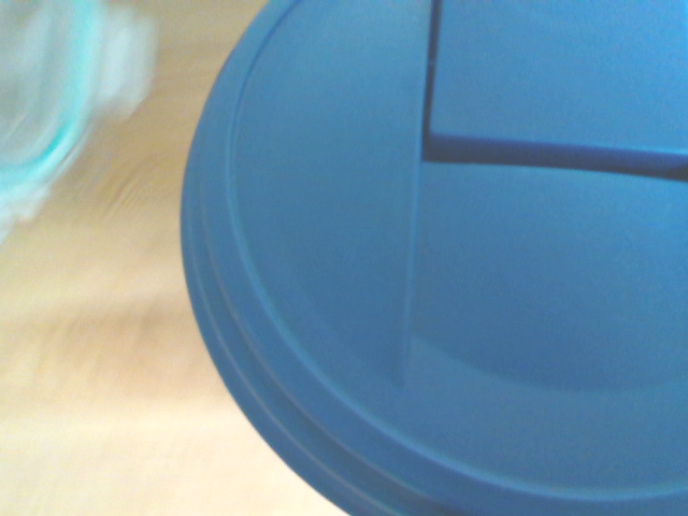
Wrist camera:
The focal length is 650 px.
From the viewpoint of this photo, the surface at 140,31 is 37.0 centimetres away.
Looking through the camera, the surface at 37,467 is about 32.0 centimetres away.
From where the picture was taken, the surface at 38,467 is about 32.0 centimetres away.
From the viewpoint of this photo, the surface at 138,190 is 34.8 centimetres away.
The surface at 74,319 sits 33.6 centimetres from the camera.
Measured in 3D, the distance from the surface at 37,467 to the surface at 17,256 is 11.0 centimetres.
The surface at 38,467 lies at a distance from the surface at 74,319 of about 7.3 centimetres.
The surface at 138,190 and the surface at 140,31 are 9.4 centimetres apart.
